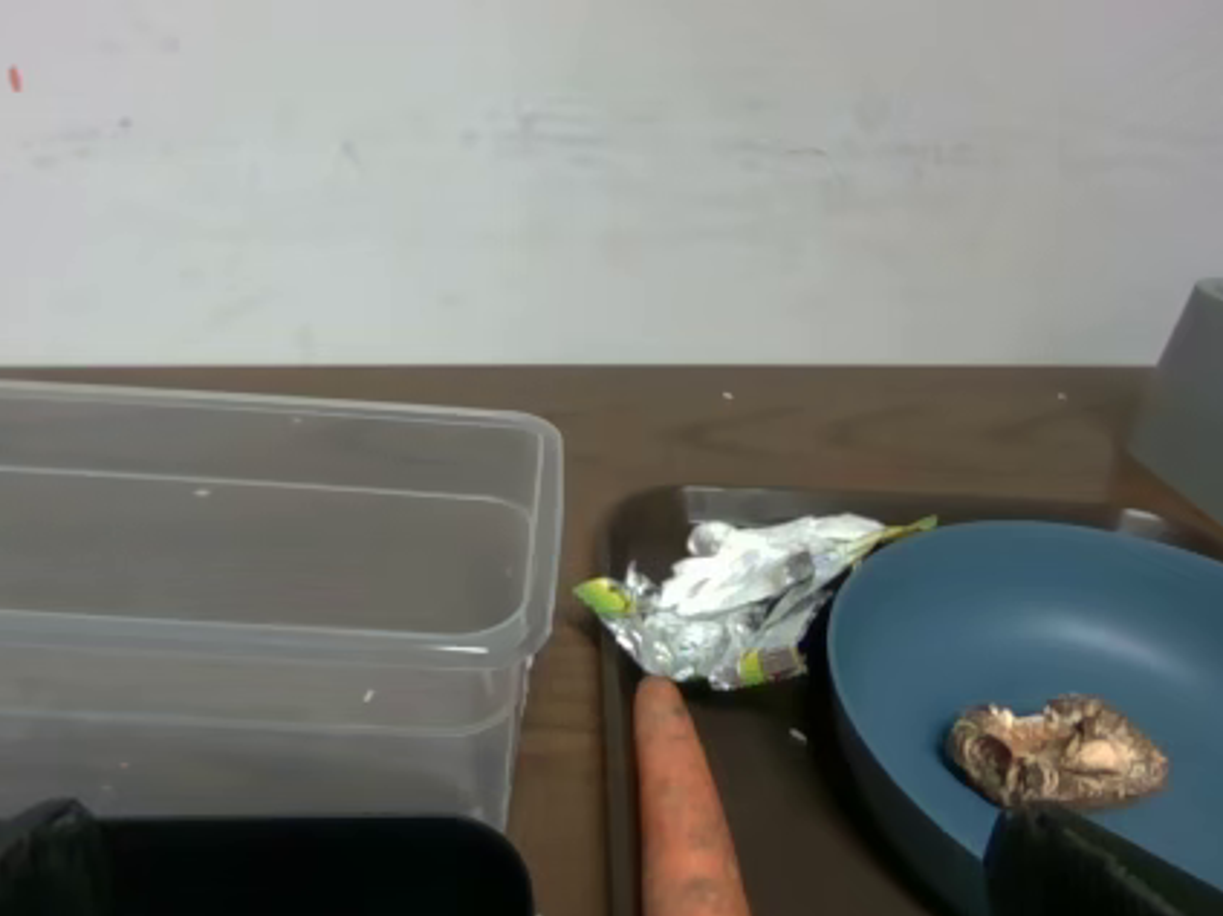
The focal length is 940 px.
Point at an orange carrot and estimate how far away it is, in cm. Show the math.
Pixel: (695, 905)
Opposite edges: (643, 859), (734, 844)
Apparent span = sqrt((734 - 643)^2 + (859 - 844)^2) = 92 px
True span ≈ 2.6 cm
Distance from the camera = focal length * true span / apparent span = 940 * 2.6 / 92 = 26.6 cm
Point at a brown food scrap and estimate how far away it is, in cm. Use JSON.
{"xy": [1074, 755], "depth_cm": 29.8}
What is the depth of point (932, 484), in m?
0.511
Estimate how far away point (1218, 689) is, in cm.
34.4
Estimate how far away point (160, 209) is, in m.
0.544
